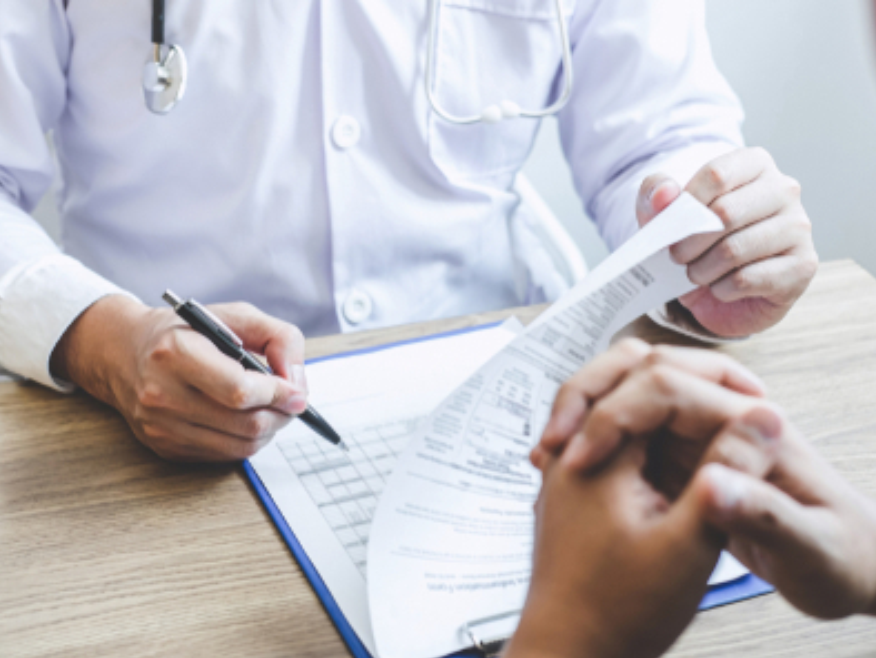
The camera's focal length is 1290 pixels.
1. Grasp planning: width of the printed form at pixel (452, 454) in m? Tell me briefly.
Roughly 0.230 meters.
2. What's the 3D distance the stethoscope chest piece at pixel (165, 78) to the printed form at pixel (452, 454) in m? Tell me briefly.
It's about 0.383 meters.
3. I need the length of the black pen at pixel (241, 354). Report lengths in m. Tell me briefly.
Looks like 0.140 meters.
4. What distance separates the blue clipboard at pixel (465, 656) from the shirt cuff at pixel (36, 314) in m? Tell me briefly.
They're about 0.365 meters apart.
